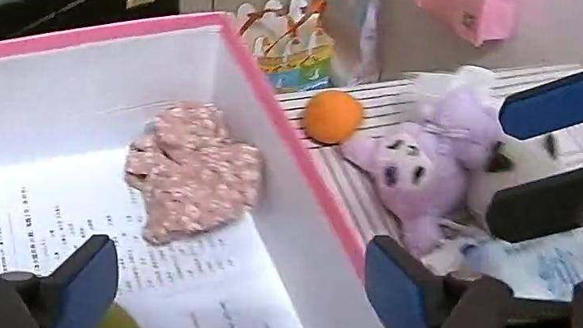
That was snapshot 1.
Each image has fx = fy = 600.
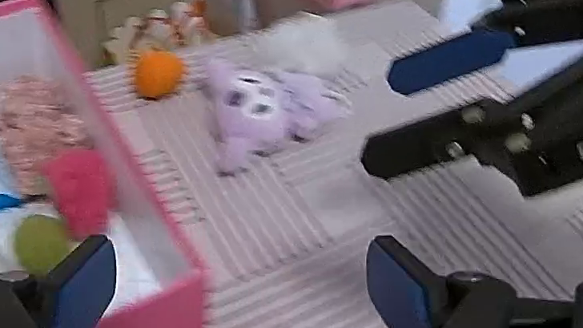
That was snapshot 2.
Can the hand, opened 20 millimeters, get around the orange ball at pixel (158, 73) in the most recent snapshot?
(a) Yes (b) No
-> b
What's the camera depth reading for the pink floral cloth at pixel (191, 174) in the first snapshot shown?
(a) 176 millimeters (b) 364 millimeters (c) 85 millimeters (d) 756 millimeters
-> b
